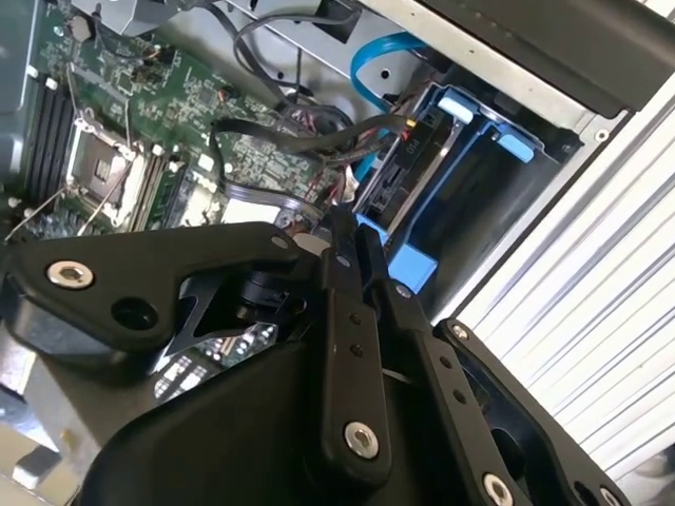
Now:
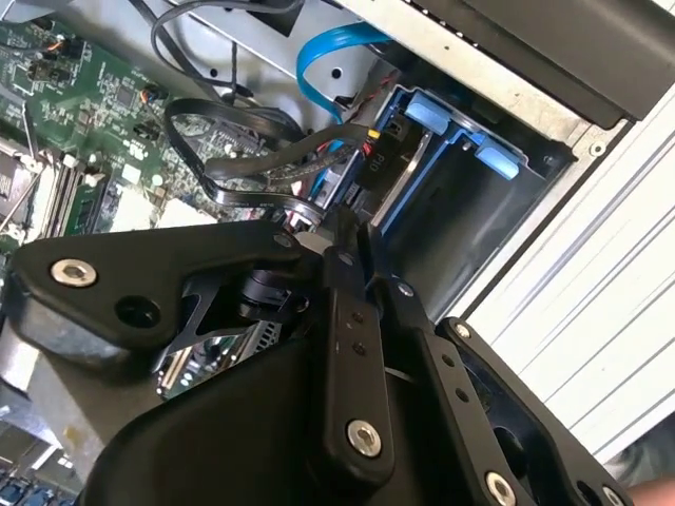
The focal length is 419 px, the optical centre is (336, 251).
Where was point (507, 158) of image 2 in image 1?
[524, 144]
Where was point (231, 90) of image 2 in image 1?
[295, 90]
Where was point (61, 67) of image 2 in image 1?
[156, 72]
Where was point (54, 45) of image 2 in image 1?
[153, 54]
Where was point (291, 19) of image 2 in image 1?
[349, 29]
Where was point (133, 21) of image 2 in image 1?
[216, 32]
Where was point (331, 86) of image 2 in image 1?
[380, 86]
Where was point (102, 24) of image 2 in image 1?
[191, 35]
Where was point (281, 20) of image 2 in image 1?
[340, 30]
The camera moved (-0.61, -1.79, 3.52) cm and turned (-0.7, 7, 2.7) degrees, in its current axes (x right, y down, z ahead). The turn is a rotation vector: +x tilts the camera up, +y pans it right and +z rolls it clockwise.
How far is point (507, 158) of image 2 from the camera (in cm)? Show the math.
In image 1: (524, 144)
Lens distortion: small
Without the rotation = (524, 144) rotated by (0.7, -7, -2.7) degrees = (461, 136)
Parallax in x = 461 - 507 = -46 px
Pixels from centre = 461 - 336 = 125 px
Depth = (focal length · move right - pixels from centre · move ahead) / parallax = (419 · (-0.61) - 125 · 3.52) / (-46) = (-255.59 - 440) / (-46) = -695.59 / (-46) = 15.1 cm
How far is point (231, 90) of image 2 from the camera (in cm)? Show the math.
In image 1: (295, 90)
Lens distortion: small
Without the rotation = (295, 90) rotated by (0.7, -7, -2.7) degrees = (234, 84)
Parallax in y = 84 - 90 = -6 px, too small to triangulate
Depth by eye ≈ 29.4 cm
